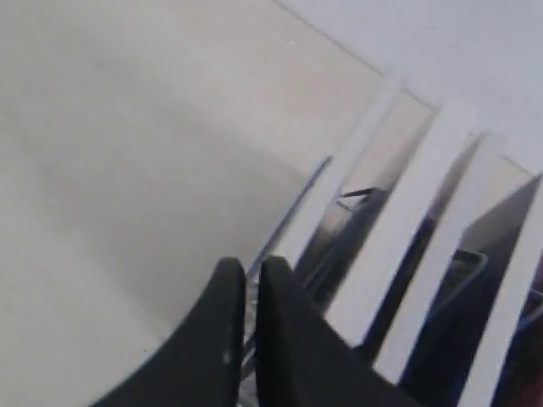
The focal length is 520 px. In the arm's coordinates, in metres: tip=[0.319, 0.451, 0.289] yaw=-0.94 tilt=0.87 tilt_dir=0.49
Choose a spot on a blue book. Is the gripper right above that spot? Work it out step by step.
Blue book: at (476, 295)
Going straight down, the gripper lands at: (174, 395)
Error right in the picture ≈ 0.136 m
Error up in the picture ≈ 0.037 m
Picture right, in the arm's axes = (cos(yaw), sin(yaw)) = (cos(-0.94), sin(-0.94)) = (0.590, -0.808)
Picture up, in the arm's axes = (-sin(yaw), cos(yaw)) = (0.808, 0.590)
Move = error right * picture right + error up * picture up = 0.136 * (0.590, -0.808) + 0.037 * (0.808, 0.590) = (0.110, -0.088) m
New position = tip + move = (0.319, 0.451) + (0.110, -0.088) = (0.429, 0.363) m
Length of the move = sqrt(0.110^2 + (-0.088)^2) = 0.141 m
Lined up (within 0.02 m)? 0.141 >= 0.02, so no
